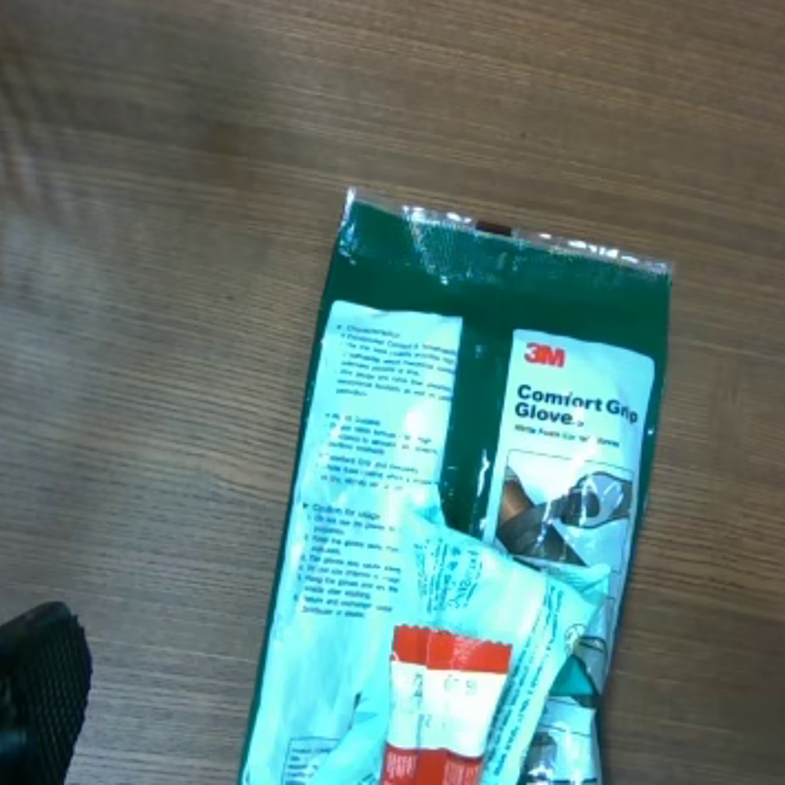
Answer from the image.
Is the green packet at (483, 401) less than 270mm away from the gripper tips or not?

yes

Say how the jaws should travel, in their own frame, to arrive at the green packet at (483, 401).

5mm right, then 51mm down, then 171mm forward

